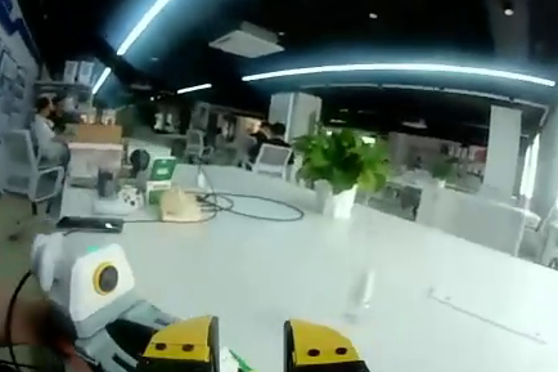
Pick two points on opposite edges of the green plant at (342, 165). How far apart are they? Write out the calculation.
True size ≈ 20.7 cm
Edges: (342, 129), (342, 191)
Apparent size = 191 − 129 = 62 px
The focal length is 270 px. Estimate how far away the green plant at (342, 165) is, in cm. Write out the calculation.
Depth = focal length × true size / apparent size = 270 × 20.7 / 62 = 90.1 cm
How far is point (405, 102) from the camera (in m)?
4.39
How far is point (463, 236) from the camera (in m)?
0.91
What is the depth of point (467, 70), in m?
2.62
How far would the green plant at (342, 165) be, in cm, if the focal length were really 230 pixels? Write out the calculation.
Depth = focal length × true size / apparent size = 230 × 20.7 / 62 = 76.8 cm
